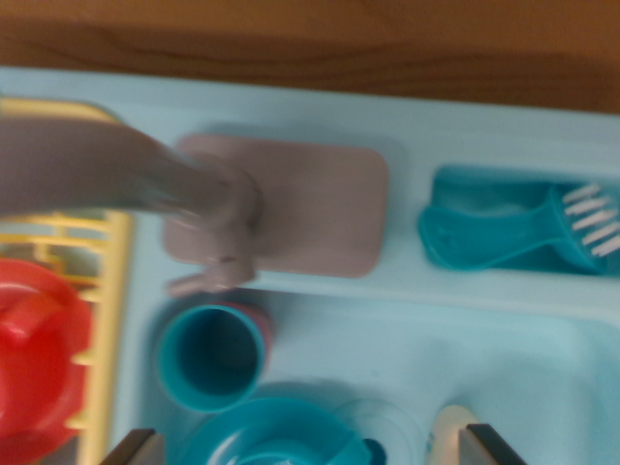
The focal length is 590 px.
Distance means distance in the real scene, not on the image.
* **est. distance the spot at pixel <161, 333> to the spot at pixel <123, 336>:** 1.6 centimetres
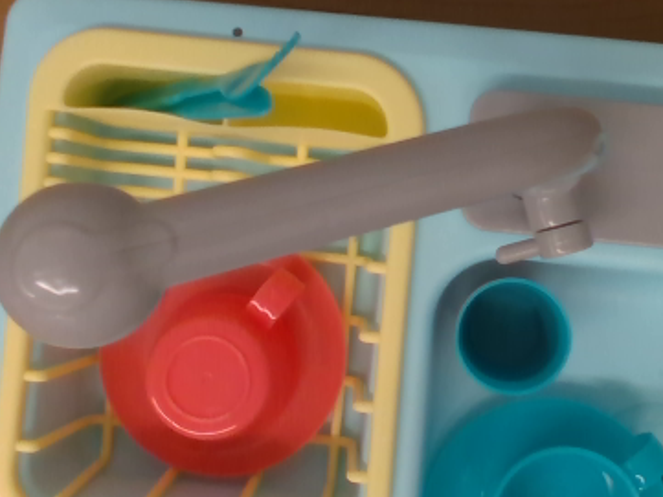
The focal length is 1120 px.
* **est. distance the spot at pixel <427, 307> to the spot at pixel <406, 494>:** 6.8 centimetres
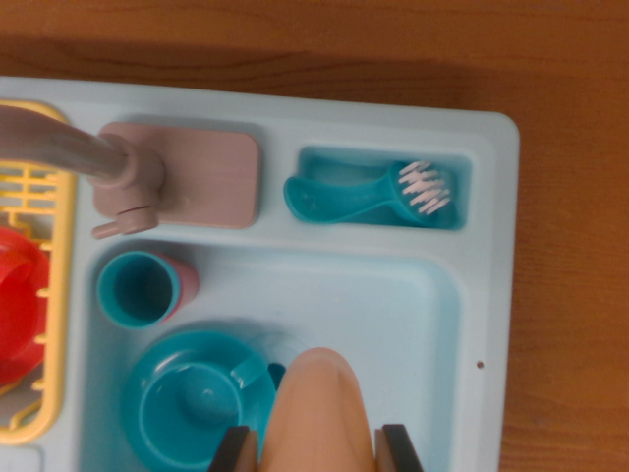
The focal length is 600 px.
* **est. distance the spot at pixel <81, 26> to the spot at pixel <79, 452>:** 28.3 centimetres
